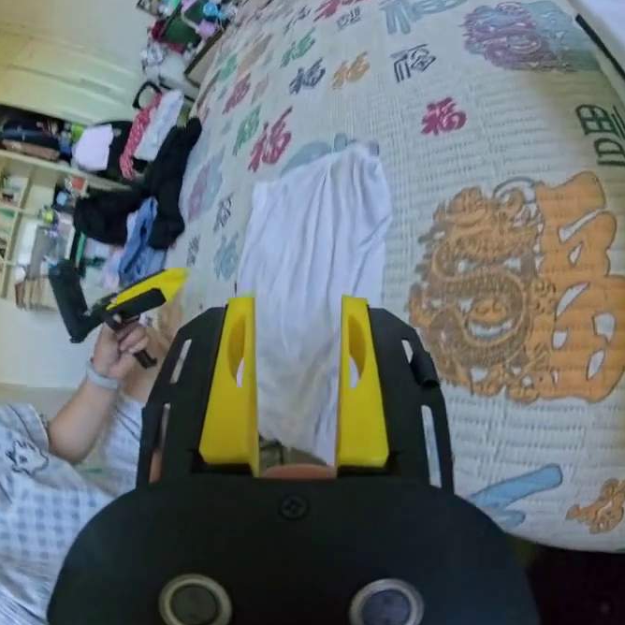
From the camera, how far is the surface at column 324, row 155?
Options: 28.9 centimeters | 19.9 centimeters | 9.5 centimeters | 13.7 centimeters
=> 28.9 centimeters
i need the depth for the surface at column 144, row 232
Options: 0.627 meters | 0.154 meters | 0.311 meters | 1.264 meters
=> 0.627 meters
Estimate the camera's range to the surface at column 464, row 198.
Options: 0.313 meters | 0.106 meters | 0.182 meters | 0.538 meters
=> 0.182 meters
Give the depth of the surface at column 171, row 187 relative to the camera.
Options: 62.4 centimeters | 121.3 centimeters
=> 62.4 centimeters
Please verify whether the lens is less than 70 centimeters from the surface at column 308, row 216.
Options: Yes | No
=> Yes
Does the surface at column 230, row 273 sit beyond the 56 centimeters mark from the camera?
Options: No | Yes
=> No
